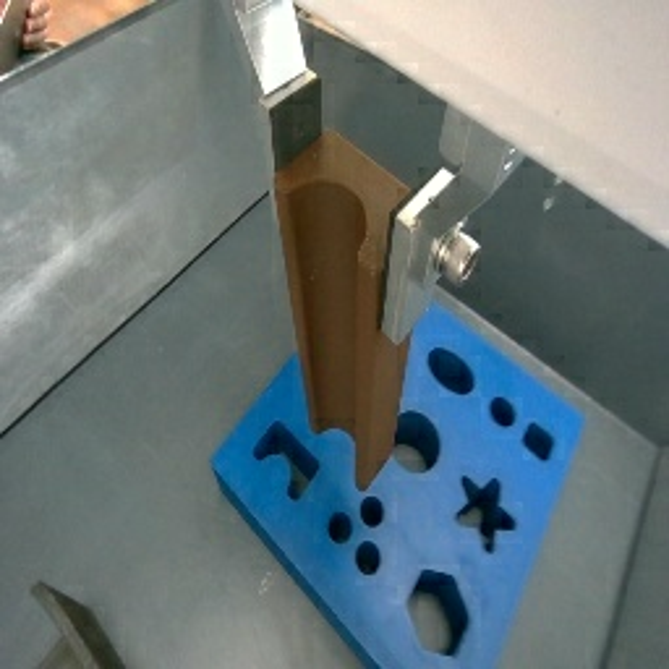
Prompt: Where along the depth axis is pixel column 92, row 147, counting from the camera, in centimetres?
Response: 43.9 centimetres

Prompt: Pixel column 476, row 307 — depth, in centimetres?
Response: 46.2 centimetres

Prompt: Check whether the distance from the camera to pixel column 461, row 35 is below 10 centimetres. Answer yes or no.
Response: Yes

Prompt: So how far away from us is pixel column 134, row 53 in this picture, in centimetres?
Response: 46.7 centimetres

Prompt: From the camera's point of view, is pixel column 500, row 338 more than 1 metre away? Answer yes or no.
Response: No

